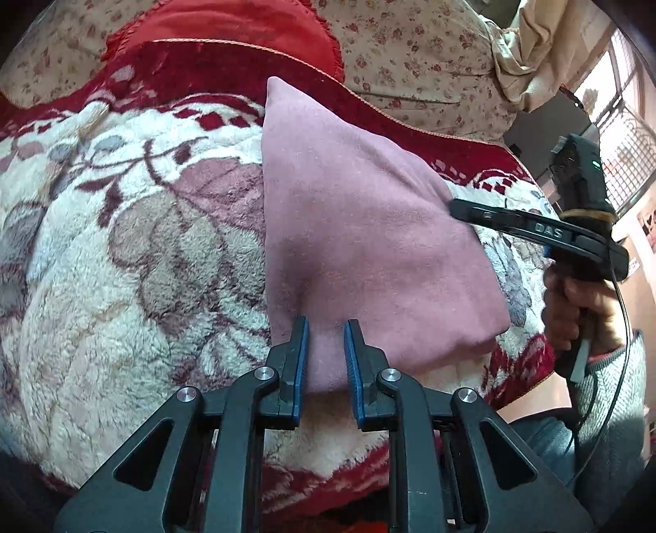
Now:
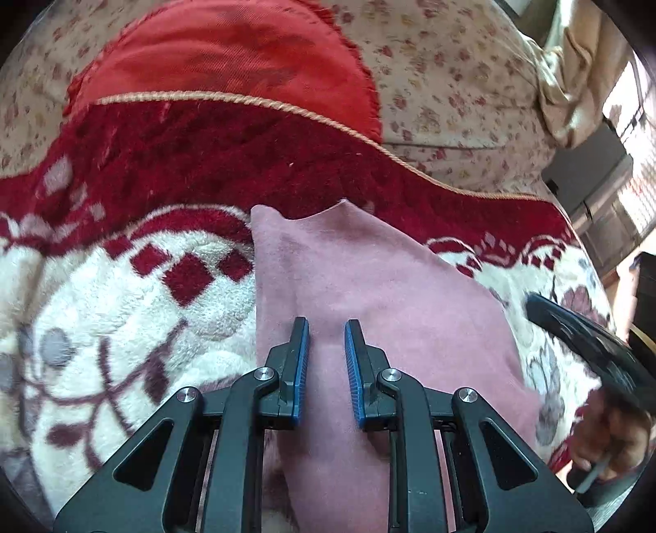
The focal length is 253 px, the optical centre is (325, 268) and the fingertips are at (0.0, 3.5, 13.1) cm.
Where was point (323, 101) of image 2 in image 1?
[301, 53]
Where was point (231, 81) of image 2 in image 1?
[240, 36]
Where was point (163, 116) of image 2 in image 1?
[199, 49]
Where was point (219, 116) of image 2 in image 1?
[234, 52]
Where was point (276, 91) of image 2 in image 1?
[270, 44]
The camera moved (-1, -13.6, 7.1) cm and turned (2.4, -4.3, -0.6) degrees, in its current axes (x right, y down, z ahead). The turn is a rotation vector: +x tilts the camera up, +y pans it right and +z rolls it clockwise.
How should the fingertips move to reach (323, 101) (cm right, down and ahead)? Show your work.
In image 1: (301, 53)
Lens distortion: too large to triangulate
Depth by eye: about 20.2 cm
Right of the camera: about -0.2 cm
Down from the camera: about -15.8 cm
From the fingertips = (right, down, depth) - fingertips = (-0.2, -15.8, 20.2) - (0.0, 3.5, 13.1) = (-0.2, -19.3, 7.1) cm
Between the fingers? no
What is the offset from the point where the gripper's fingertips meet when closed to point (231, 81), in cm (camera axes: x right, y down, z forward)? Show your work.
In image 1: (240, 36)
Lens distortion: too large to triangulate
Depth by eye: about 15.9 cm
Right of the camera: about -7.9 cm
Down from the camera: about -15.7 cm
From the fingertips = (right, down, depth) - fingertips = (-7.9, -15.7, 15.9) - (0.0, 3.5, 13.1) = (-7.9, -19.2, 2.8) cm
Between the fingers? no
